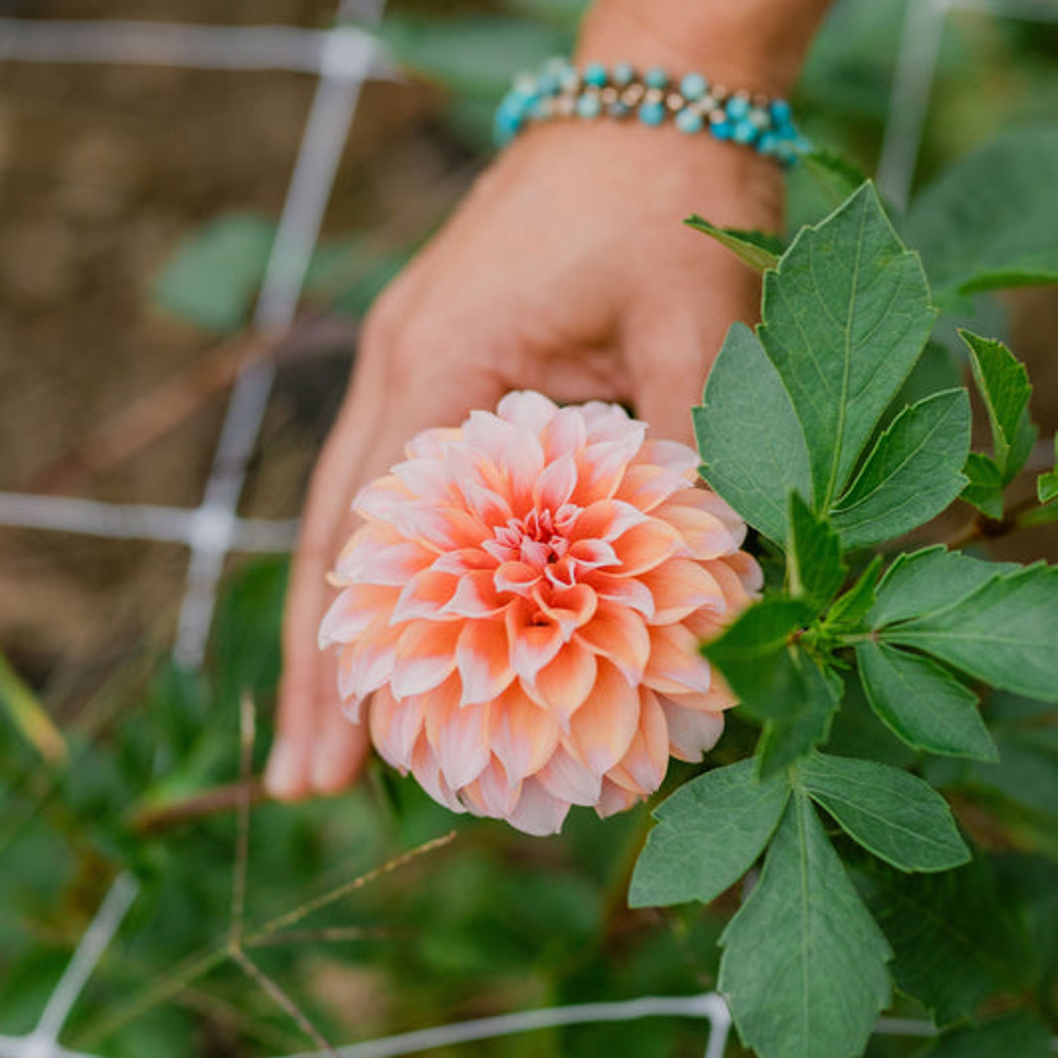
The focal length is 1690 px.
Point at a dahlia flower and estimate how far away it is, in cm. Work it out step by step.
Position in the image: (538, 612)
Edge pixels: (451, 806), (622, 409)
Apparent span = √((622 - 451)² + (806 - 409)²) = 432 px
Real span ≈ 8.1 cm
Depth = focal length × real span / apparent span = 1690 × 8.1 / 432 = 31.7 cm
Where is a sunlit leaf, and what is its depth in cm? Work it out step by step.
Position in the image: (886, 810)
Edge pixels: (802, 761), (965, 860)
Apparent span = √((965 - 802)² + (860 - 761)²) = 191 px
Real span ≈ 3.5 cm
Depth = focal length × real span / apparent span = 1690 × 3.5 / 191 = 31.0 cm
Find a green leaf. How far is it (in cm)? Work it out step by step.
Position in the image: (844, 332)
Edge pixels: (824, 507), (860, 189)
Apparent span = √((860 - 824)² + (507 - 189)²) = 320 px
Real span ≈ 6.1 cm
Depth = focal length × real span / apparent span = 1690 × 6.1 / 320 = 32.2 cm
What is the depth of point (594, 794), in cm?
30.9
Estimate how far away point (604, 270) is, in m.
0.42
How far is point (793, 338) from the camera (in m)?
0.32
